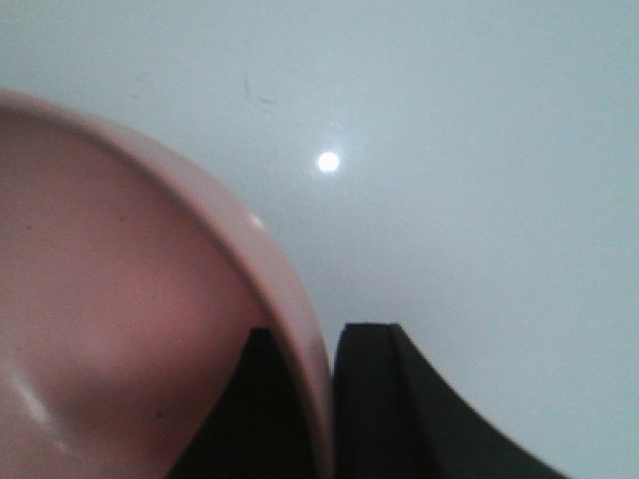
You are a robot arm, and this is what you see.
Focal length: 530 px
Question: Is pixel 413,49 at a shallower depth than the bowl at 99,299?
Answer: no

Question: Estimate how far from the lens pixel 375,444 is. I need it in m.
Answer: Pixel 375,444 sits about 0.083 meters away.

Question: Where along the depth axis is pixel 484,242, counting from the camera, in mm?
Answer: Its depth is about 330 millimeters.

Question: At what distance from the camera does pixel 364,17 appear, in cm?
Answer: Depth: 39.7 centimeters.

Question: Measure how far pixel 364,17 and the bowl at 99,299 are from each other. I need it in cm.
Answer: roughly 31.7 centimeters

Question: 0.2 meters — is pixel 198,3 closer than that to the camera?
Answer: no

